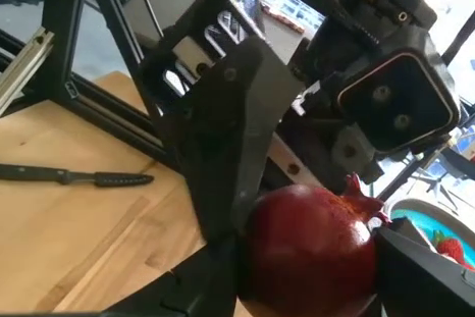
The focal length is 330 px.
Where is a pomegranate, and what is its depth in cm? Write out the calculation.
Position in the image: (308, 260)
Edge pixels: (245, 242), (375, 263)
Apparent span = √((375 - 245)² + (263 - 242)²) = 132 px
Real span ≈ 3.7 cm
Distance from the camera = focal length · real span / apparent span = 330 · 3.7 / 132 = 9.2 cm
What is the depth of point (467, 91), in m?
3.180
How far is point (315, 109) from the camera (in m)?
0.162
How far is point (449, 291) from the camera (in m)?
0.066
